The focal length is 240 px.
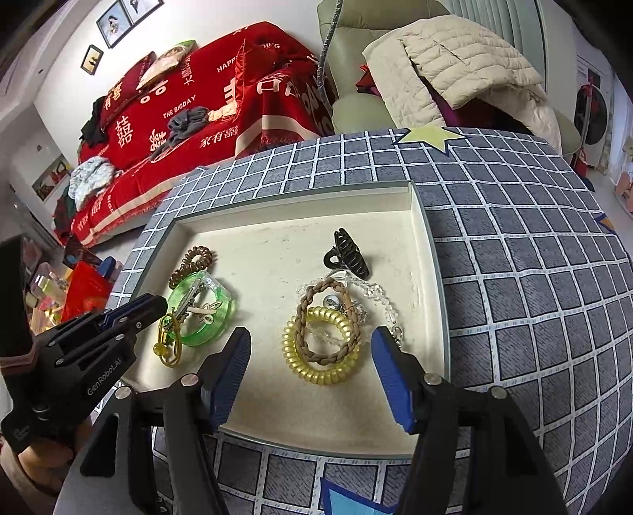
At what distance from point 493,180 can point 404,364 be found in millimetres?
269

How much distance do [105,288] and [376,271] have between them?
0.626 m

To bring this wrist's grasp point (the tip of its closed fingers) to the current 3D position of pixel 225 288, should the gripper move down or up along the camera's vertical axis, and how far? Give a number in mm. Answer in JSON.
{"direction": "up", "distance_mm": 20}

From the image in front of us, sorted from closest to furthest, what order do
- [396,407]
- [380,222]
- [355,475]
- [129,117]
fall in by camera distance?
[396,407] < [355,475] < [380,222] < [129,117]

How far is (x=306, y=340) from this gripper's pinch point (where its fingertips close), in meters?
0.048

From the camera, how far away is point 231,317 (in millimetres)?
206

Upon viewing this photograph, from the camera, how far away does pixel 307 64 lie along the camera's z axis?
3.247 feet

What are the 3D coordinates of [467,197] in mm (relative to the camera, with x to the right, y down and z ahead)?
(169, -78, 213)

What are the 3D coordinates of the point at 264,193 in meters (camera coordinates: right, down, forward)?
(-0.060, -0.101, 0.307)

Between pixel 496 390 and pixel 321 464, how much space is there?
118 millimetres

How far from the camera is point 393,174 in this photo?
26.5 cm

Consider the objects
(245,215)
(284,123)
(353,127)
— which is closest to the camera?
(245,215)

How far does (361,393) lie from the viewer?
14.3 centimetres

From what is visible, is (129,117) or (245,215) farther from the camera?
(129,117)

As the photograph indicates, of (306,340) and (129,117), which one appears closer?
(306,340)

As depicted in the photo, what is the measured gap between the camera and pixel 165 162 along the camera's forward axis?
1001 millimetres

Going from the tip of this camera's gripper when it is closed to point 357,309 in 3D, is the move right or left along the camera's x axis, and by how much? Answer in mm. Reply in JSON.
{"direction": "right", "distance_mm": 32}

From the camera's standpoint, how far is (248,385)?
16.6 centimetres

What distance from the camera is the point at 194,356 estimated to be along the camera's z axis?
0.192 m

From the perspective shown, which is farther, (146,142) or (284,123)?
(146,142)

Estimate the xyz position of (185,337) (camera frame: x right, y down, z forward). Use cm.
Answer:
(-11.2, 6.0, 19.5)

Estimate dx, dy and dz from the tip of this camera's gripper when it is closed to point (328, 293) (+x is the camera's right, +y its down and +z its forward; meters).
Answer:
(0.014, -0.019, 0.064)

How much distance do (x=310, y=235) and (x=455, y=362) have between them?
171 millimetres

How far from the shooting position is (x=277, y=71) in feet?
2.648

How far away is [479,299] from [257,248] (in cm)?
21.3

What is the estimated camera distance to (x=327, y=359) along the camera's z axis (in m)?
0.145

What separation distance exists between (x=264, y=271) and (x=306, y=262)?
0.041 m
